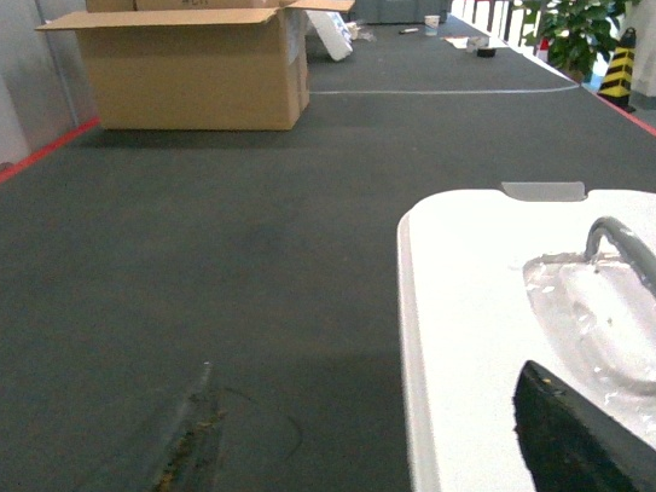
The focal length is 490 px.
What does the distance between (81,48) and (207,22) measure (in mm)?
338

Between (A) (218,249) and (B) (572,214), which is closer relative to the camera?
(B) (572,214)

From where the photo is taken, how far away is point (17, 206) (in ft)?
2.66

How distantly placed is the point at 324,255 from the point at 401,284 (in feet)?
1.09

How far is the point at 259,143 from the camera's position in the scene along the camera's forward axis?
1.05 metres

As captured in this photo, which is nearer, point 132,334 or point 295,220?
point 132,334

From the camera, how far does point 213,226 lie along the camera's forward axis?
72.2 centimetres

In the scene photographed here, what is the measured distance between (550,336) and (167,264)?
1.654 ft

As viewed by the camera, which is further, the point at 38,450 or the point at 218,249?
the point at 218,249

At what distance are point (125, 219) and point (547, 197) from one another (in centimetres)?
61.1

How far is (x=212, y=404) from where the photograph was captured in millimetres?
90

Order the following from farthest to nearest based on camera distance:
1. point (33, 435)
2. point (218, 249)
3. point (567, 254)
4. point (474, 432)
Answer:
point (218, 249) → point (33, 435) → point (567, 254) → point (474, 432)

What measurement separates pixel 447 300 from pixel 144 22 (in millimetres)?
921

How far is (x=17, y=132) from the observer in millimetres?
1015

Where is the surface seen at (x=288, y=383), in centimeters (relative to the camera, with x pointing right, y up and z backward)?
(-3.7, -12.7, -44.2)

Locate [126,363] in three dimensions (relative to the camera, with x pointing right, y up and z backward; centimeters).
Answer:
(-20.0, -11.6, -47.4)

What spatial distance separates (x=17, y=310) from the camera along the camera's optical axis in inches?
21.89

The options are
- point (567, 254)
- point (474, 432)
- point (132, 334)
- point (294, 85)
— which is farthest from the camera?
point (294, 85)

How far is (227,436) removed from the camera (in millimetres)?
386

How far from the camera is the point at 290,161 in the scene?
94.8cm

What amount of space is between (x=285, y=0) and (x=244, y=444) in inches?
43.85

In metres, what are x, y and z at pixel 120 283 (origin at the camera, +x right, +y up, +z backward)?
(-0.258, -0.047, -0.598)

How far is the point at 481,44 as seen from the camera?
6.393 feet
